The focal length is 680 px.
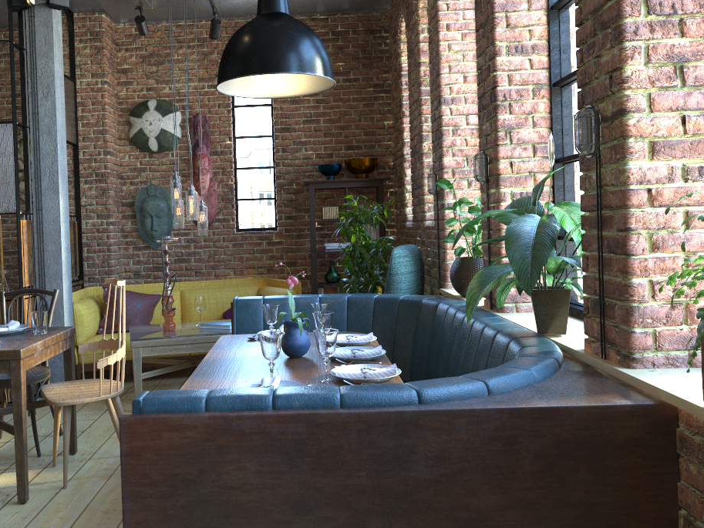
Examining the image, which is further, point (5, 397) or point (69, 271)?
point (69, 271)

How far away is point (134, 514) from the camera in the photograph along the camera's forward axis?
1.67 metres

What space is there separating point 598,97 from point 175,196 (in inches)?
136

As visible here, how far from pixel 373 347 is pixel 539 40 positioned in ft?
5.22

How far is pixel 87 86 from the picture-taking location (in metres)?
6.07

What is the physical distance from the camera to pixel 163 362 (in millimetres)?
5170

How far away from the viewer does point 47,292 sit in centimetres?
412

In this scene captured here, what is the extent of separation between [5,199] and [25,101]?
799 millimetres

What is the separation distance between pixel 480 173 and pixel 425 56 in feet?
6.79

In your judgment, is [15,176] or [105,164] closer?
[15,176]

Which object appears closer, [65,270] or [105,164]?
[65,270]

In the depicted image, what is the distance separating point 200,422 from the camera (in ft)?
5.47

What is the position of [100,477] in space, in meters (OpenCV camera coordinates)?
(-1.28, 1.09, 3.40)

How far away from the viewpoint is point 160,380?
18.4 ft

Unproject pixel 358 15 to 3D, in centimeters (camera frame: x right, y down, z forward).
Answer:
(5, -242, 657)

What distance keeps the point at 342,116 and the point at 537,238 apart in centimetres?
454

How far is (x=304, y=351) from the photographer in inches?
119

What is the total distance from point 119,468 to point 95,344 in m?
0.68

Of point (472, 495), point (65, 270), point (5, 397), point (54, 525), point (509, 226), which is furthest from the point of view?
point (65, 270)

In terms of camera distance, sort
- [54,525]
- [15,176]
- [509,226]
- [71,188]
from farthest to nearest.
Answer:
[71,188] > [15,176] > [54,525] > [509,226]

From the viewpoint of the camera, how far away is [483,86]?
10.9ft

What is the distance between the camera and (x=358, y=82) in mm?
6590

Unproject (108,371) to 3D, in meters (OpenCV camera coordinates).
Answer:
(-2.19, 0.98, 5.98)
